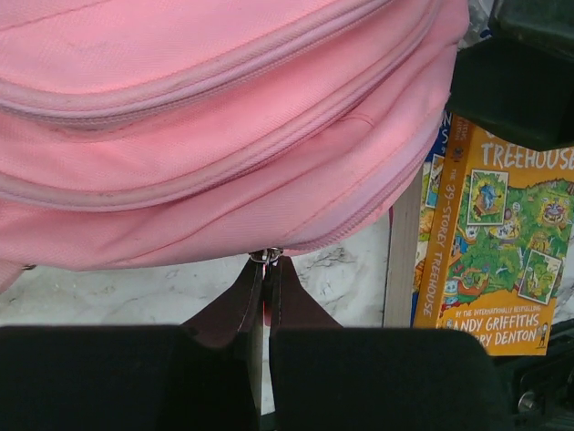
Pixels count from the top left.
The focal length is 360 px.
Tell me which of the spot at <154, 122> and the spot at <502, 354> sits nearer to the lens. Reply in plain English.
The spot at <154, 122>, by the look of it.
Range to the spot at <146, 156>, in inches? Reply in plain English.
Estimated at 4.2 in.
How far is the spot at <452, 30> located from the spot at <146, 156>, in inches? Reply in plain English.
Around 4.8 in.
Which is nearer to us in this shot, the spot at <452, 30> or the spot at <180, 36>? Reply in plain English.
Should be the spot at <180, 36>.
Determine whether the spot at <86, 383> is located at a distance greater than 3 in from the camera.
Nope
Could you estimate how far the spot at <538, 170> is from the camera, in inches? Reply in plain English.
It's roughly 10.6 in from the lens.
